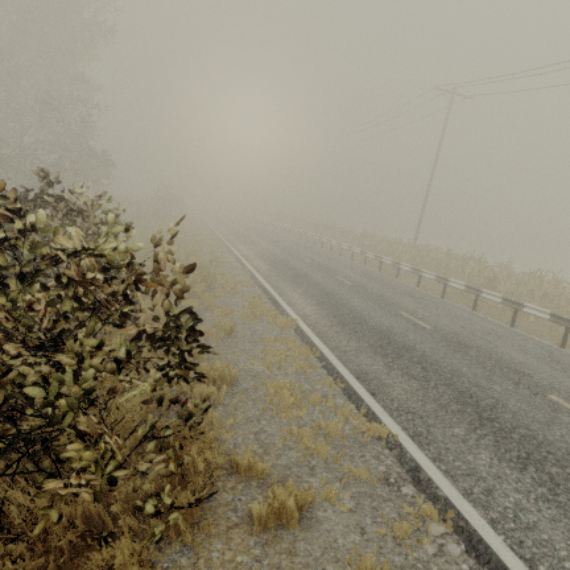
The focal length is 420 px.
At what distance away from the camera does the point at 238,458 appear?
16.0 ft

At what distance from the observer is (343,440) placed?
5764 millimetres

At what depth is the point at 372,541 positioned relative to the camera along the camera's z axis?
4061 millimetres

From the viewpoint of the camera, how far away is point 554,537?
4062 mm

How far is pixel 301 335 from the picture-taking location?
10295 millimetres

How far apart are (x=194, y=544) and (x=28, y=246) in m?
3.00

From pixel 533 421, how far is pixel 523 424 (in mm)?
270

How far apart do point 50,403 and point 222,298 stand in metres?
10.5

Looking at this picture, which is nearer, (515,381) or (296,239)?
(515,381)

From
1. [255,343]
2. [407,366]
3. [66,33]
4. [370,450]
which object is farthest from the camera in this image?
[66,33]

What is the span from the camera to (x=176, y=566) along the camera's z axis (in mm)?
3603

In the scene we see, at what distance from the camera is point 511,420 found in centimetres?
648

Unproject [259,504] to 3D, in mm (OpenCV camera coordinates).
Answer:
(-270, 2396, 4446)

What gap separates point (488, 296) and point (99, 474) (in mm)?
14598

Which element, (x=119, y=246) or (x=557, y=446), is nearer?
(x=119, y=246)

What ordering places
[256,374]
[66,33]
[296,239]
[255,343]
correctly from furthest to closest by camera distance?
[296,239] → [66,33] → [255,343] → [256,374]

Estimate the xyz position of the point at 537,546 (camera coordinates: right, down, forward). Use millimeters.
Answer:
(2529, 2625, 3940)

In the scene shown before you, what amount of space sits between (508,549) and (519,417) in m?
3.17

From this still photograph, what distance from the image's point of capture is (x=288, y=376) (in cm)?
794

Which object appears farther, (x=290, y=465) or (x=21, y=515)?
(x=290, y=465)
